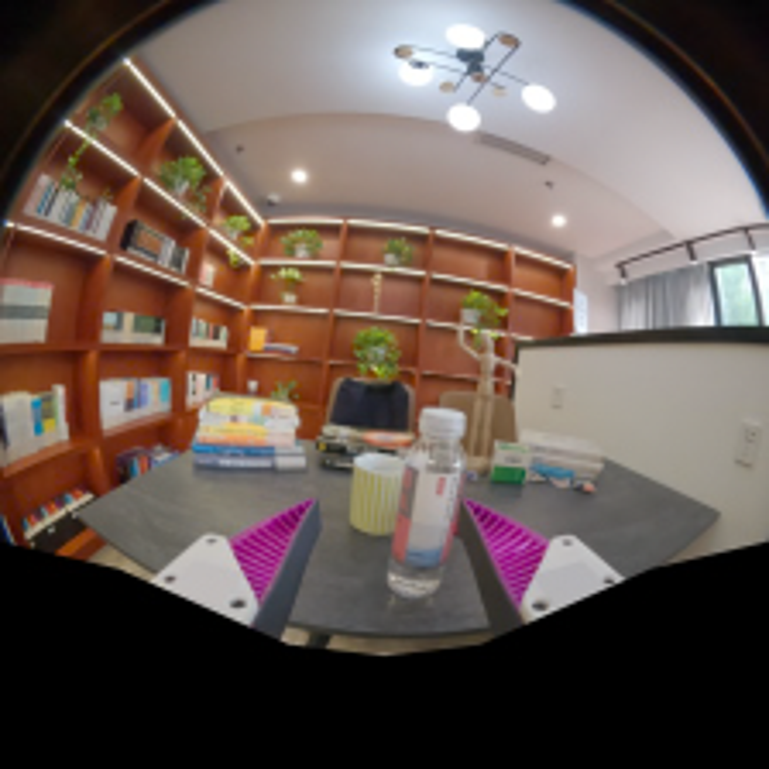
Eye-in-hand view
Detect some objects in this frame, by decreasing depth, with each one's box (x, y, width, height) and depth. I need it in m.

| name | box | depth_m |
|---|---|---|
| green potted plant | [271, 381, 28, 21] | 2.625 |
| green potted plant | [384, 237, 28, 31] | 2.518 |
| green potted plant | [354, 326, 48, 55] | 2.516 |
| green potted plant | [460, 292, 48, 38] | 2.493 |
| green potted plant | [271, 268, 31, 38] | 2.464 |
| green potted plant | [282, 230, 41, 27] | 2.434 |
| green potted plant | [220, 216, 34, 52] | 1.991 |
| black chair | [326, 378, 89, 55] | 1.271 |
| green box | [491, 439, 41, 45] | 0.588 |
| yellow striped cup | [350, 453, 55, 83] | 0.360 |
| clear plastic water bottle | [388, 409, 79, 188] | 0.237 |

